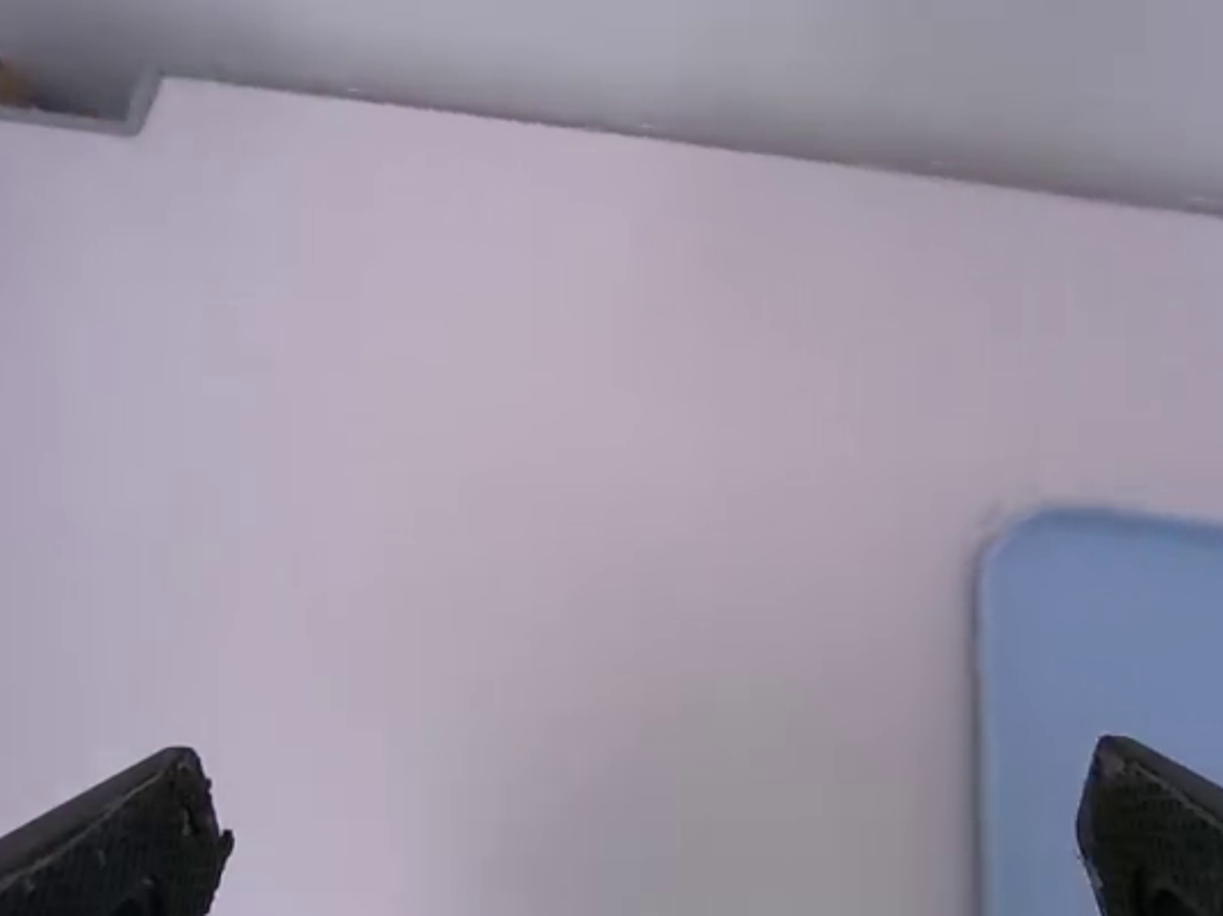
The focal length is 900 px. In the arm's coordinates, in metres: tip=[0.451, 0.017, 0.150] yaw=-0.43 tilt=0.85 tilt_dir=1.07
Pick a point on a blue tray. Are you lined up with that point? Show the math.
Blue tray: pixel (1210, 643)
Going straight down, the gripper lands at: (608, 822)
Gap right in the picture ≈ 0.199 m
Gap up in the picture ≈ 0.053 m
Picture right, in the arm's axes = (cos(yaw), sin(yaw)) = (cos(-0.43), sin(-0.43)) = (0.909, -0.417)
Picture up, in the arm's axes = (-sin(yaw), cos(yaw)) = (0.417, 0.909)
Move = gap right × picture right + gap up × picture up = 0.199 × (0.909, -0.417) + 0.053 × (0.417, 0.909) = (0.203, -0.035) m
New position = tip + move = (0.451, 0.017) + (0.203, -0.035) = (0.654, -0.018) m
Length of the move = √(0.203² + (-0.035)²) = 0.206 m
Lined up (within 0.02 m)? 0.206 ≥ 0.02, so no
